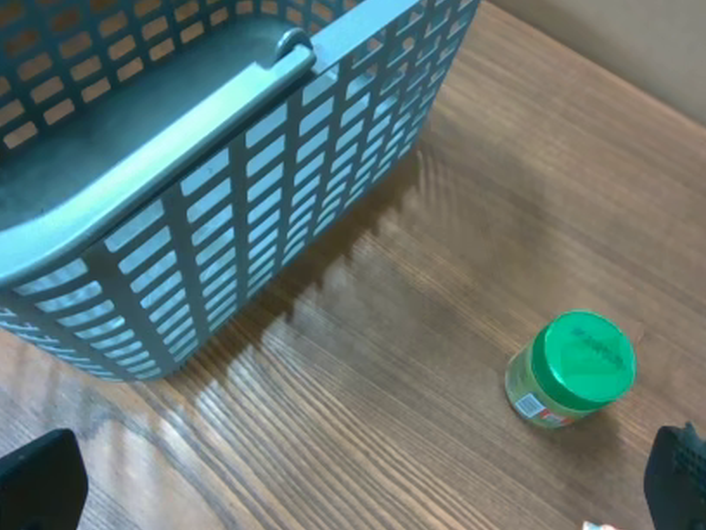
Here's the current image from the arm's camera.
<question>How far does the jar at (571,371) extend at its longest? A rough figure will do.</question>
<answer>0.09 m.</answer>
